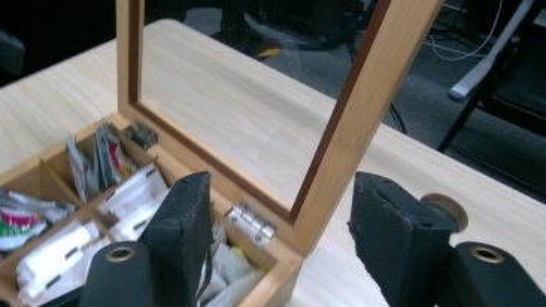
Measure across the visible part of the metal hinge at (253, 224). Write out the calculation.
Physical size ≈ 3.8 cm
Endpoints: (233, 207), (270, 238)
Size in pixels = √((270 - 233)² + (238 - 207)²) = 48 px
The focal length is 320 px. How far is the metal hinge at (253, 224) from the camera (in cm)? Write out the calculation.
Distance = focal length × physical size / size in pixels = 320 × 3.8 / 48 = 25.3 cm
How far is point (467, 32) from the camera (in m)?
1.793
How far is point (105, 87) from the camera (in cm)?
46.0
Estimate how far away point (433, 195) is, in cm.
35.2
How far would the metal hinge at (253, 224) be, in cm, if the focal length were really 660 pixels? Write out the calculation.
Distance = focal length × physical size / size in pixels = 660 × 3.8 / 48 = 52.2 cm
